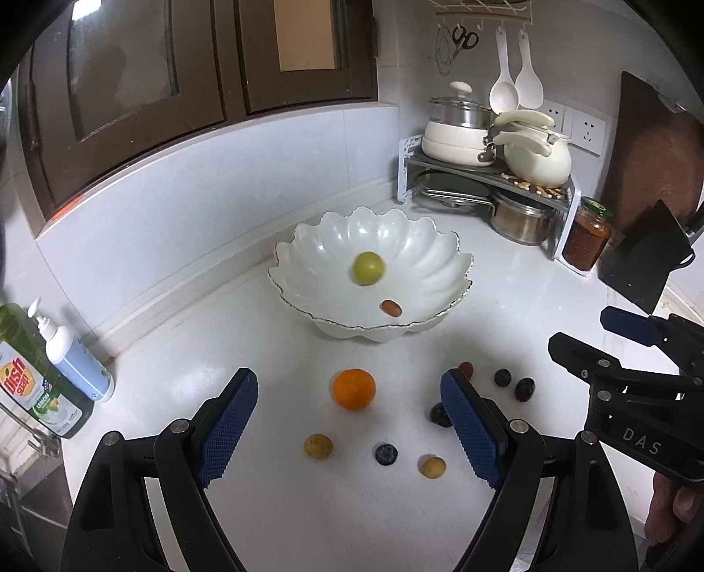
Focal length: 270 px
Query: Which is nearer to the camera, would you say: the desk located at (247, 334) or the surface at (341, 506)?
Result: the surface at (341, 506)
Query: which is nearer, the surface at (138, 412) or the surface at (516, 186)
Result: the surface at (138, 412)
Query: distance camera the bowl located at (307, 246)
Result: 430 mm
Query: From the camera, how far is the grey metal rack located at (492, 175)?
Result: 459 mm
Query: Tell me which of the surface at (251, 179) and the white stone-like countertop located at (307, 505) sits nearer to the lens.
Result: the white stone-like countertop located at (307, 505)
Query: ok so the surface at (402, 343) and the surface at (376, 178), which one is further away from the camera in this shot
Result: the surface at (376, 178)
